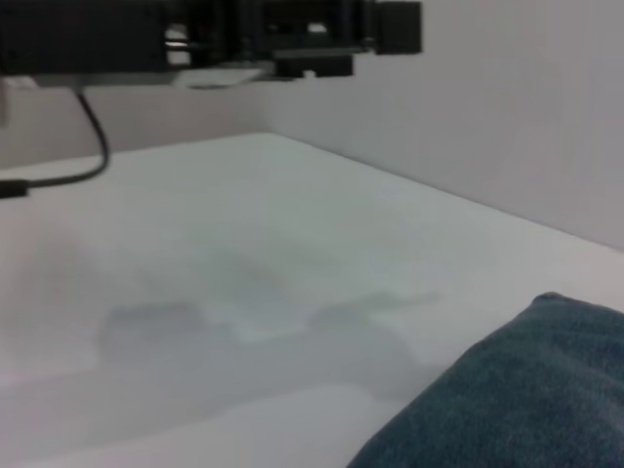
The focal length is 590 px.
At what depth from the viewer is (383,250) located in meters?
0.448

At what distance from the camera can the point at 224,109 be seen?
2.858 feet

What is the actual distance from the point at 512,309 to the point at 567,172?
0.150m

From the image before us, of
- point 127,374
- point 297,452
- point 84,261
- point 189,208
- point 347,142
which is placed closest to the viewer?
point 297,452

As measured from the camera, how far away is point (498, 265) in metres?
0.425

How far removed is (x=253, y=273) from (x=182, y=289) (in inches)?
1.96

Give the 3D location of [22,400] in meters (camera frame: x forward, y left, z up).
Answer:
(0.288, 0.143, -0.080)

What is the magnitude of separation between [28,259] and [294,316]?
0.212 meters

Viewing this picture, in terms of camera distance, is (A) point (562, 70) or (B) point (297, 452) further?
(A) point (562, 70)

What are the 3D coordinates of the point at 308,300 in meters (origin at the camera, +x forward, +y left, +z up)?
(0.377, 0.007, -0.042)

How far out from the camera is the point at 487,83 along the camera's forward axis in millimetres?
494

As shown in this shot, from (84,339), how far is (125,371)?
4.4cm

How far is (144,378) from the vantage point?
0.304 meters

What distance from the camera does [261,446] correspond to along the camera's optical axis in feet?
0.850

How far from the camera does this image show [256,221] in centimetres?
50.3

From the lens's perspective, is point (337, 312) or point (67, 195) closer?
point (337, 312)

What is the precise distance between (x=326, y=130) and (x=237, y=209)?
20.4cm

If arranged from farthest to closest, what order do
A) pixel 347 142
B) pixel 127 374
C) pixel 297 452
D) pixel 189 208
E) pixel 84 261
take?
1. pixel 347 142
2. pixel 189 208
3. pixel 84 261
4. pixel 127 374
5. pixel 297 452

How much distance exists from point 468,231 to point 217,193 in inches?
9.44

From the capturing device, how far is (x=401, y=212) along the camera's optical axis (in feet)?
1.717

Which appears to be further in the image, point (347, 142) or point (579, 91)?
point (347, 142)

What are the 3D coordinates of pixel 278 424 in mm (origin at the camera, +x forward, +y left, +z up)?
(272, 19, -87)

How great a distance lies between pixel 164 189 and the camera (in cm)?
58.0
